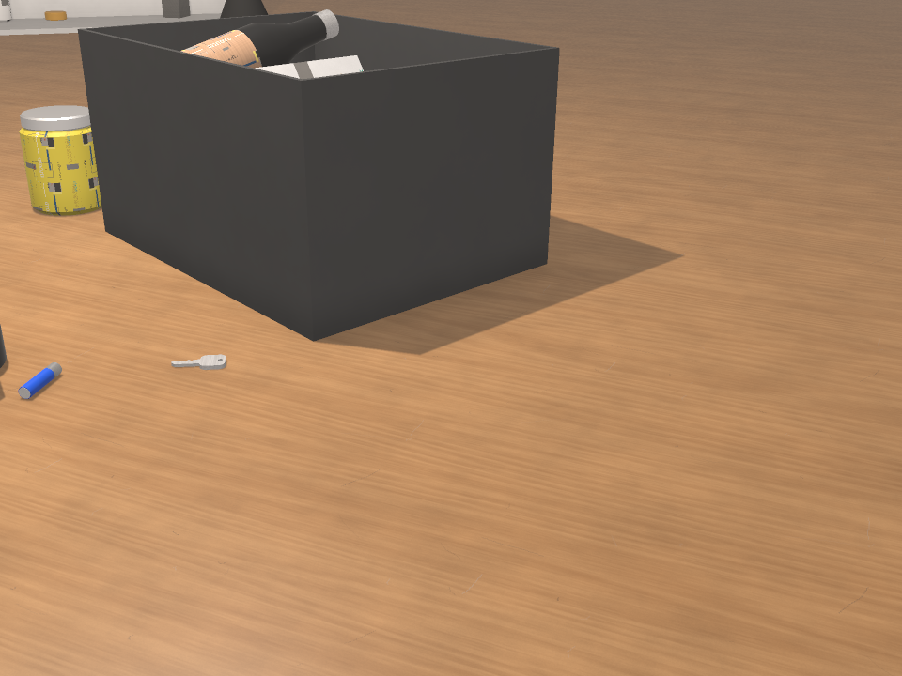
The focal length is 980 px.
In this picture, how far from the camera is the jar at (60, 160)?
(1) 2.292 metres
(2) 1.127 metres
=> (2)
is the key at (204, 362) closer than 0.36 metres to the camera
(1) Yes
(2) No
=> (2)
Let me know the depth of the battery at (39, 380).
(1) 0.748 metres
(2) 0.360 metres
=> (1)
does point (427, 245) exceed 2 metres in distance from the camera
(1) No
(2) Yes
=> (1)
